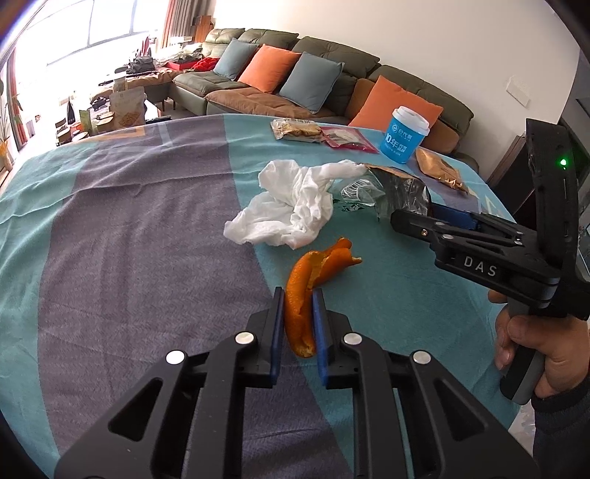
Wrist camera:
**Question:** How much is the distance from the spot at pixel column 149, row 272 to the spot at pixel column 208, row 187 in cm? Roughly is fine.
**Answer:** 9

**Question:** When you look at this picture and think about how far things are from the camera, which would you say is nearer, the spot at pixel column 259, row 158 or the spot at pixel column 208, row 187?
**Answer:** spot at pixel column 208, row 187

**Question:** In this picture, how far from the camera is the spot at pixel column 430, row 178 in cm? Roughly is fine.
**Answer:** 31

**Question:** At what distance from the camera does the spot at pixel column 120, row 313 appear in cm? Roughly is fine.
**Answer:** 9

